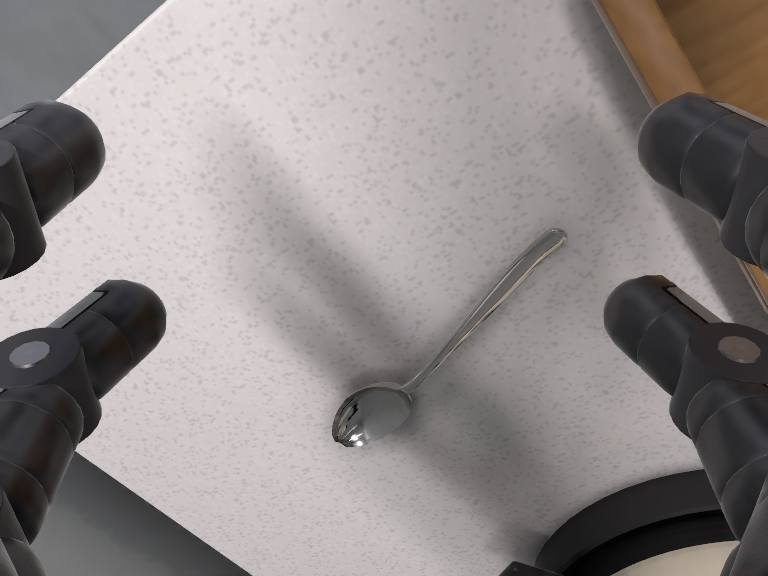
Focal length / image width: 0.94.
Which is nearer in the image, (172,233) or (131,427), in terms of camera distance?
(172,233)

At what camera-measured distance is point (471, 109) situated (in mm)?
241

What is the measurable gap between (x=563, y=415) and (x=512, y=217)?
0.11 meters

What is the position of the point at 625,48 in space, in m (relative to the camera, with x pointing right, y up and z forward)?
(0.060, 0.059, 0.179)

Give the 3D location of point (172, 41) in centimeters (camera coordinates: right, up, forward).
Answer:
(-6.8, 7.9, 23.2)

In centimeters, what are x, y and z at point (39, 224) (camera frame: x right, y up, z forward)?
(-5.3, 1.0, 11.0)

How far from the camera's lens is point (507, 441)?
33.6cm

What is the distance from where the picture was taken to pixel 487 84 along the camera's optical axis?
0.24 metres

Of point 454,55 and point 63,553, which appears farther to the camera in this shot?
point 63,553

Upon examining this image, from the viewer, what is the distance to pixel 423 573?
40.2 centimetres

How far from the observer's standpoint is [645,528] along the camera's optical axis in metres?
0.34

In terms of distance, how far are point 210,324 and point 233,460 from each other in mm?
86

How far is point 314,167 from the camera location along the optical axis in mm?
256

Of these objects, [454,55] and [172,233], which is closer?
[454,55]

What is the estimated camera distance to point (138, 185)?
0.26 metres

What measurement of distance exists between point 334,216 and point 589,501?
0.20 meters

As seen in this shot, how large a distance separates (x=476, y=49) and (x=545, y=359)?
136 millimetres

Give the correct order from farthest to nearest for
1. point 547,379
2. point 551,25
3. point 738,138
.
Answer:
point 547,379
point 551,25
point 738,138

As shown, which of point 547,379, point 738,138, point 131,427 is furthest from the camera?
point 131,427

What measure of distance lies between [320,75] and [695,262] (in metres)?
0.16

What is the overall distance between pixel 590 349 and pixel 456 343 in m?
0.06

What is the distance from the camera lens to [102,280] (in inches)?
11.44

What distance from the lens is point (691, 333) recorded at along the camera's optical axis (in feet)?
0.41
